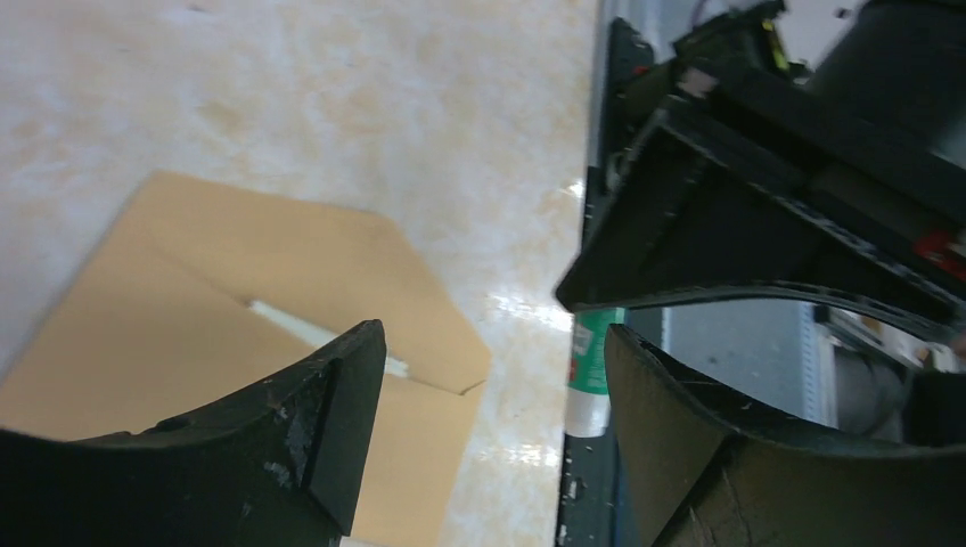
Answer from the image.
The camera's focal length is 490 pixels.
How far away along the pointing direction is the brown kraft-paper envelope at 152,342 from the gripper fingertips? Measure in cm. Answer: 3.5
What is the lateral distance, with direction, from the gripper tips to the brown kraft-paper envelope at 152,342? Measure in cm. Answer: left 15.1
